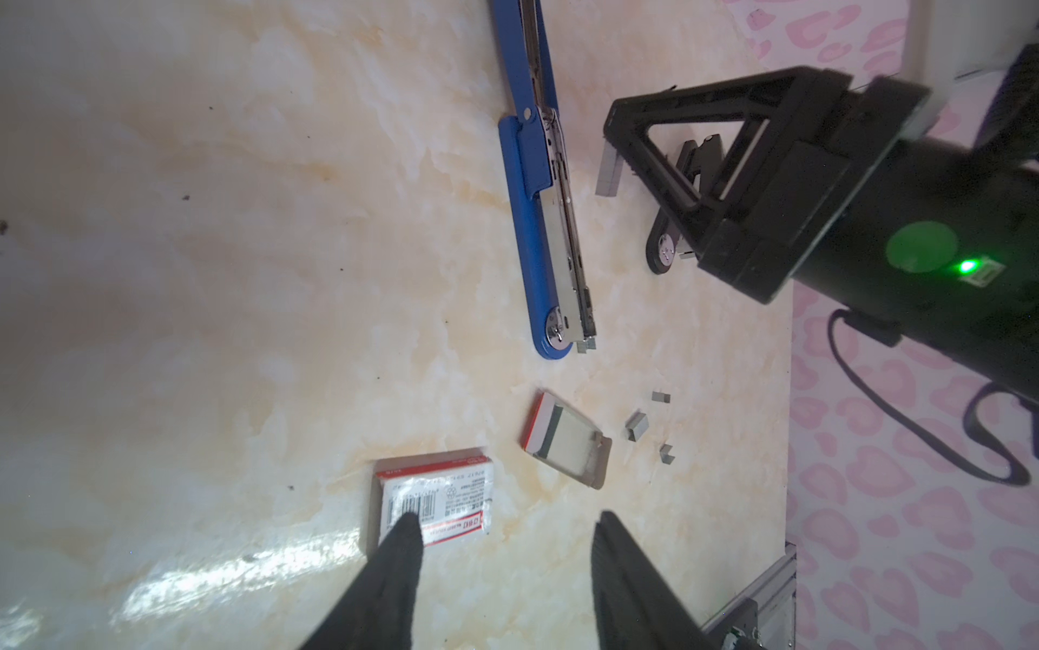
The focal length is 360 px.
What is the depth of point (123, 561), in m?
0.13
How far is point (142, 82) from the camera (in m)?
0.13
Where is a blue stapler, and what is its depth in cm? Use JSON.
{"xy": [528, 131], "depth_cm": 22.3}
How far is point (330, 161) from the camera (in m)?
0.17
